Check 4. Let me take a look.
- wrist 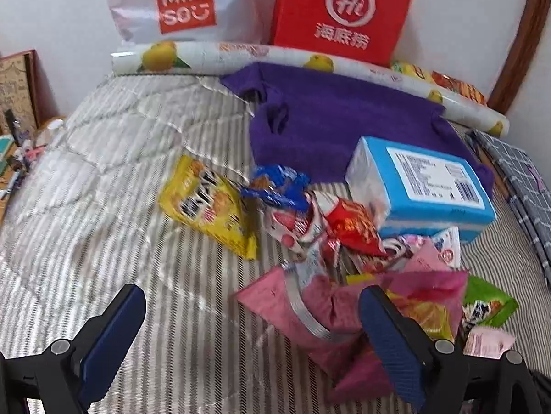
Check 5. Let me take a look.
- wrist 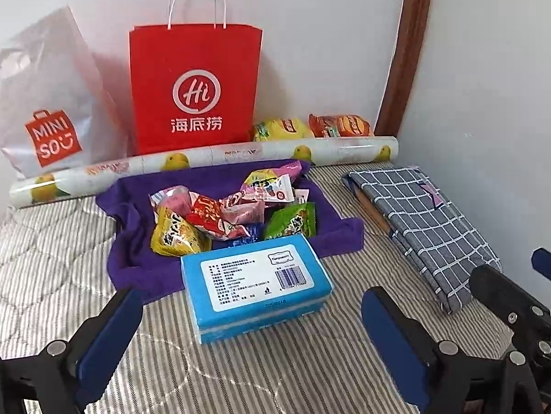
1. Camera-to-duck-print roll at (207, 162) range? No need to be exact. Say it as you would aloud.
four hundred ninety-four millimetres
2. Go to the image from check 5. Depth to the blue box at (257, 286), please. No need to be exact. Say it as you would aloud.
two hundred ninety-three millimetres
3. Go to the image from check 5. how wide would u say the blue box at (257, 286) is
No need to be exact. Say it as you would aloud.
ninety-seven millimetres
